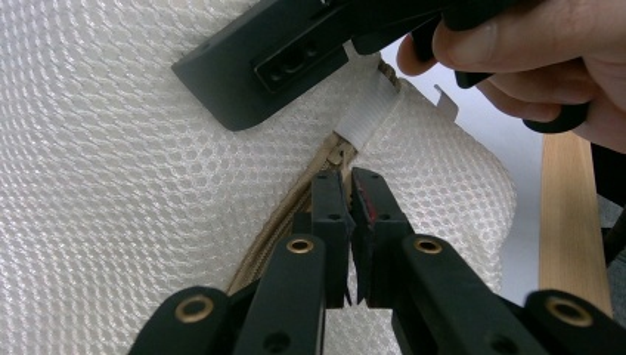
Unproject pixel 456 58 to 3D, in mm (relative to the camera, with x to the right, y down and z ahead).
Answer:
(32, -27, 72)

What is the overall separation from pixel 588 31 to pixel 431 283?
0.059 metres

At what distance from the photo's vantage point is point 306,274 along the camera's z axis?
0.202ft

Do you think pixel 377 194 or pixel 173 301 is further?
pixel 377 194

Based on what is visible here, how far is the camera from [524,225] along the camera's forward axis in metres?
0.188

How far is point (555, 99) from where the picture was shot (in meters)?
0.094

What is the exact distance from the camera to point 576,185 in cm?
22.0

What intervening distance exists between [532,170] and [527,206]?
3.4cm

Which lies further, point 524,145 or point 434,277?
point 524,145

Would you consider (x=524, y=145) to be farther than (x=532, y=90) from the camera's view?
Yes

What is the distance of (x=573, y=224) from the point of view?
7.84 inches

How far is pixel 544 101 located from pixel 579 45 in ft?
0.113

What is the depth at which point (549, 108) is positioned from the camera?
0.327ft

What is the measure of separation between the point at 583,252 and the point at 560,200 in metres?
0.035

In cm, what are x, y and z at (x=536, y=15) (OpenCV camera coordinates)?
(4.5, -3.2, 6.4)

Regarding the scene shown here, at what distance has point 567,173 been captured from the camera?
0.738 feet

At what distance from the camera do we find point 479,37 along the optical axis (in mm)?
68

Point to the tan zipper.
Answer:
(281, 222)
